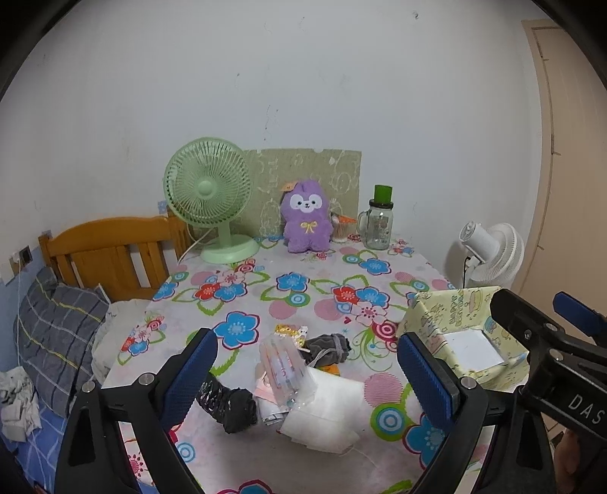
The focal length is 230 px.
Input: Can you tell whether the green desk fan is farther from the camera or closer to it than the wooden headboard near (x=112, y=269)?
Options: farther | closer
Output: closer
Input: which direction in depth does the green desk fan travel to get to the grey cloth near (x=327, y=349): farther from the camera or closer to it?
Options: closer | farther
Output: closer
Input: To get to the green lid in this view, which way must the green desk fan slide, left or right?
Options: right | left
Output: right
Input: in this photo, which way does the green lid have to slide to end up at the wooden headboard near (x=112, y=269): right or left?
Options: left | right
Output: left
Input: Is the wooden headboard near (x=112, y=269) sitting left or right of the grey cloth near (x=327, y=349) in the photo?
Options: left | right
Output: left
